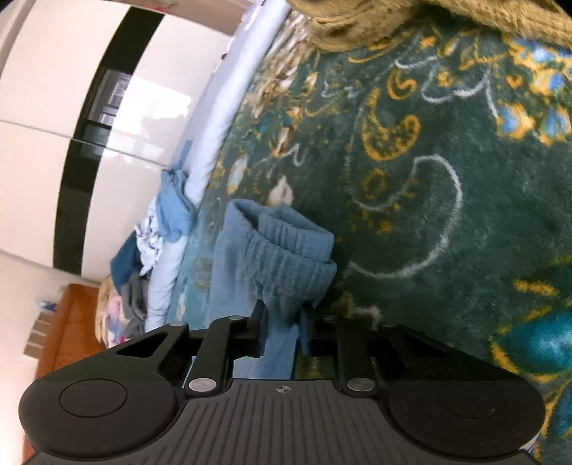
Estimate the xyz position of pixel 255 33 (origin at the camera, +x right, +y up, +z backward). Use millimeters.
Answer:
(-60, 465, -452)

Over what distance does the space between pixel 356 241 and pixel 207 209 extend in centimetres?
40.9

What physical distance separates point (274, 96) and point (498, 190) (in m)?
0.324

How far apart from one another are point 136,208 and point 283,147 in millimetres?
1815

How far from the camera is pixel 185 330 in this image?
86mm

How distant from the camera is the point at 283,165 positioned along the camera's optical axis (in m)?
0.248

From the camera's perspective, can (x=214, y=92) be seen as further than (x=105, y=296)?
No

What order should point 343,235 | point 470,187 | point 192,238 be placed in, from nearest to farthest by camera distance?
point 470,187
point 343,235
point 192,238

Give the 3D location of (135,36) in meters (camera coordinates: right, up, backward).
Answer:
(-0.980, 1.379, -1.158)

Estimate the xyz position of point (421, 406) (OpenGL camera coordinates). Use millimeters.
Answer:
(30, -35, -45)

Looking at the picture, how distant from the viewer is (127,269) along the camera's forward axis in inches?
30.71

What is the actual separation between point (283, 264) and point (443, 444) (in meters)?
0.106

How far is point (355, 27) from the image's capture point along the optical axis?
0.473 feet

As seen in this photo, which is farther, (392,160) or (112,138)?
(112,138)

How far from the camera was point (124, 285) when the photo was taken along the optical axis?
69.7 centimetres

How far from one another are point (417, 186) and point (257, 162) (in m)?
0.227

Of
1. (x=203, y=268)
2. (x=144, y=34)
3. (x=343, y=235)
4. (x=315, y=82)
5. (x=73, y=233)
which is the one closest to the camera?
(x=343, y=235)

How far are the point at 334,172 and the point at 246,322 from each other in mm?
120

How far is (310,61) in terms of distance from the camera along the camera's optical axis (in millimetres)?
255

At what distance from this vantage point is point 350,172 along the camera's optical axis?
0.161 meters

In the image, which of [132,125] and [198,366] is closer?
[198,366]

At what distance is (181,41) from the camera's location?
1304 millimetres

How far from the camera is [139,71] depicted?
1.304 metres
